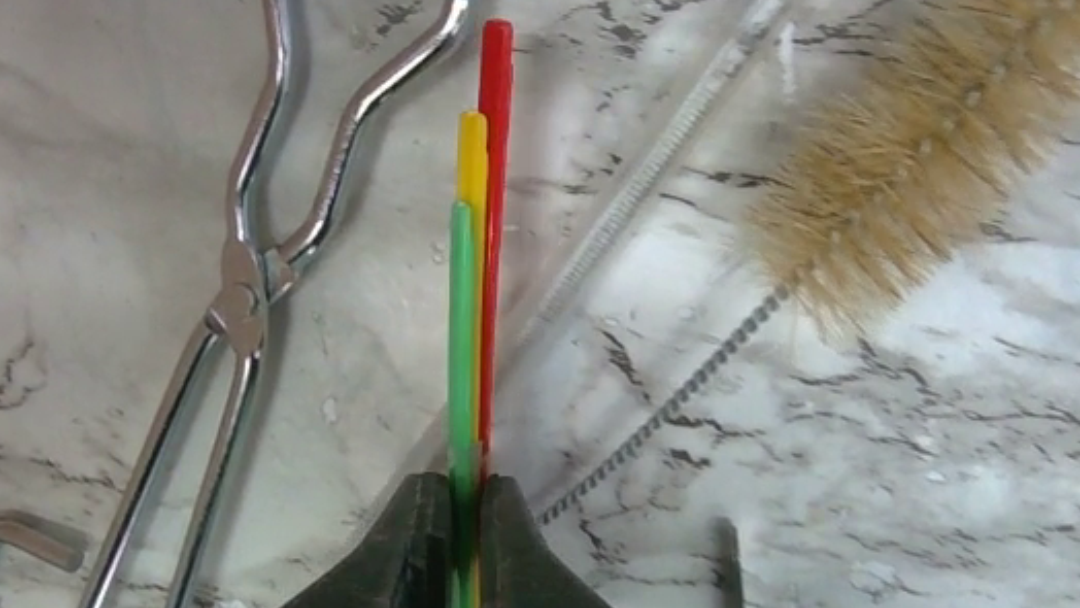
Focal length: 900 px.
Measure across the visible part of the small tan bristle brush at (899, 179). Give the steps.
True size ≈ 2.9 cm
Endpoints: (826, 103), (961, 243)
Size in pixels = √((961 − 826)² + (243 − 103)²) = 194 px
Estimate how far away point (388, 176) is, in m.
0.14
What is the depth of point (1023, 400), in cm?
13.9
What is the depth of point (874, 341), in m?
0.14
